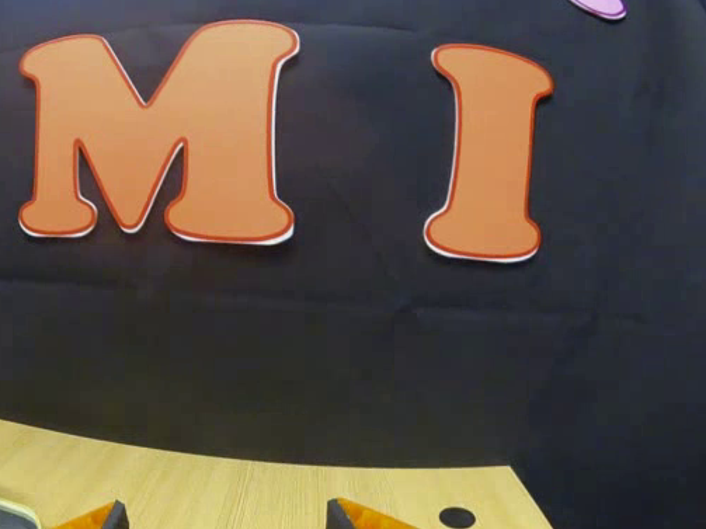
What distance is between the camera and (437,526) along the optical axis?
1.641 ft

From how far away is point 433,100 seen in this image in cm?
50.8

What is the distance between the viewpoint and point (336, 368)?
56.3 centimetres

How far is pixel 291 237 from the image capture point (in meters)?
0.515

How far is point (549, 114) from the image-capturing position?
52.6 cm

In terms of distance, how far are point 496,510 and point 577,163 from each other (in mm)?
537

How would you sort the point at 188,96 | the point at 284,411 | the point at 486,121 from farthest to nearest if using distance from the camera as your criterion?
the point at 284,411
the point at 486,121
the point at 188,96

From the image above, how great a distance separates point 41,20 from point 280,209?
46.8 cm

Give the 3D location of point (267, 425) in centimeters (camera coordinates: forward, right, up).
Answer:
(57.9, -11.0, -25.2)

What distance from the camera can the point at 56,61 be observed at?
0.442 m

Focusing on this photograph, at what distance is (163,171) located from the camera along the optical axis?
47.7 cm

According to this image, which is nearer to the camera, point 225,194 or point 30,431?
point 225,194

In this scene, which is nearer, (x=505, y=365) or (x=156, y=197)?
(x=156, y=197)

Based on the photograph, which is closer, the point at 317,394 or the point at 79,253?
the point at 79,253

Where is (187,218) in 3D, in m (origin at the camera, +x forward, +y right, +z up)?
(0.494, -0.187, 0.063)

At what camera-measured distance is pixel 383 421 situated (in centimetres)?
59.3

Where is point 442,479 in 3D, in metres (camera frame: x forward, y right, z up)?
(0.618, 0.159, -0.359)

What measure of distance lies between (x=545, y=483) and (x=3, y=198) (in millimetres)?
982

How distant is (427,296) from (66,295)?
46.4 centimetres

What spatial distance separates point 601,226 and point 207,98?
0.535 meters

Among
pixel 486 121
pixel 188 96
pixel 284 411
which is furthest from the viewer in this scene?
pixel 284 411

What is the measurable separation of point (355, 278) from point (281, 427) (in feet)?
0.846

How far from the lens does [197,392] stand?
21.83 inches
